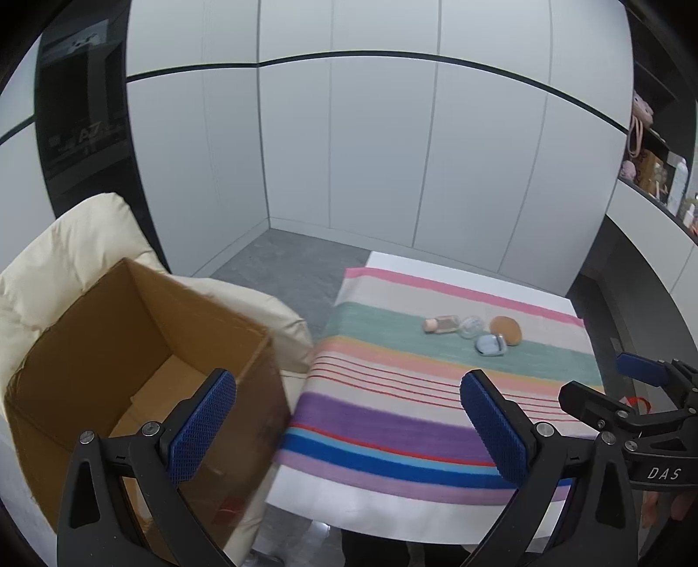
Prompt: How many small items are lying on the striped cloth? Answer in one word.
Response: Four

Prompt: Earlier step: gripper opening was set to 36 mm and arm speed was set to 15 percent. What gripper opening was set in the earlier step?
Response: The gripper opening was set to 36 mm.

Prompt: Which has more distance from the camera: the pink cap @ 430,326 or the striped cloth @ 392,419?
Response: The pink cap.

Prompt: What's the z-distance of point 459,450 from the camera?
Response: 11.3 in.

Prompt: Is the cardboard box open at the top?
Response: Yes, the cardboard box is open.

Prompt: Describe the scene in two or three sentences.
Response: A table covered with a colourful striped cloth stands in a room with plain white cabinet panels, and a few small items lie on the cloth. An open cardboard box sits to the left in front of a cream padded seat. Black gripper parts with blue pads reach in from the bottom and right.

